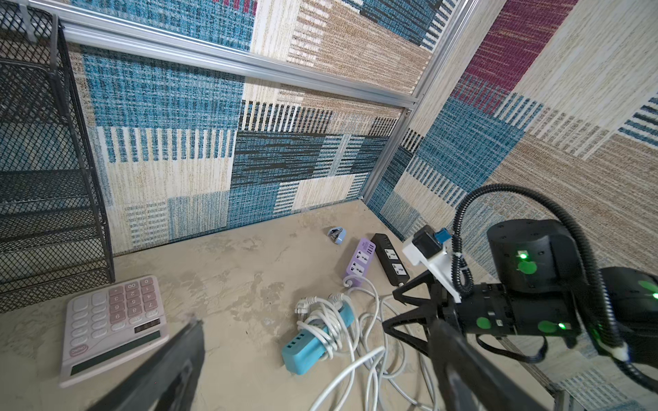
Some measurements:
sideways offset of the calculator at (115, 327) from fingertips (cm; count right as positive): -31
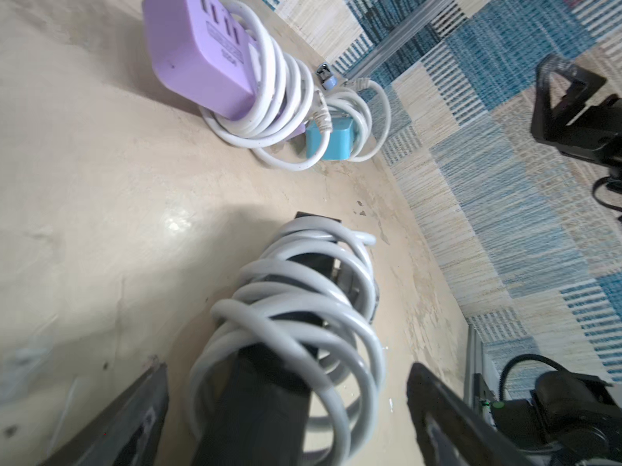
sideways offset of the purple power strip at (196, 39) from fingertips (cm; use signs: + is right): -4
